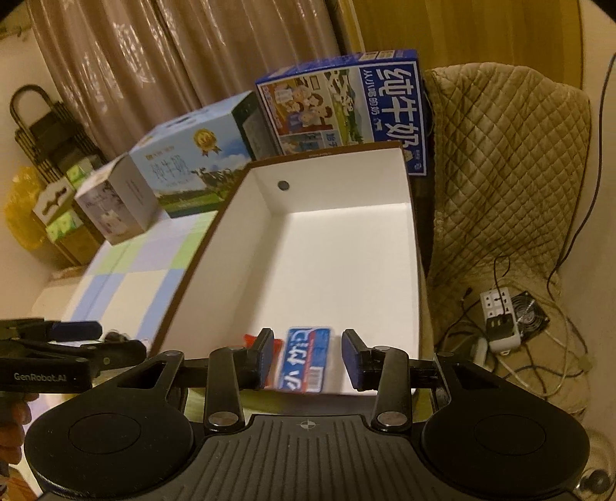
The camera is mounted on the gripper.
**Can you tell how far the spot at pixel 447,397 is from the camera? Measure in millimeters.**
63 millimeters

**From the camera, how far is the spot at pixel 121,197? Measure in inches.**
22.0 inches

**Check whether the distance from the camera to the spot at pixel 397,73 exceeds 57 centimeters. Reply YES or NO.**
NO

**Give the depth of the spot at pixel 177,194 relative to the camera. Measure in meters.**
0.577 meters

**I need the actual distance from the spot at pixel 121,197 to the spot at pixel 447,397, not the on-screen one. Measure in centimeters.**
71.2 centimeters

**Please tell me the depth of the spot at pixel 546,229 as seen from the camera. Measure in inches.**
20.4 inches

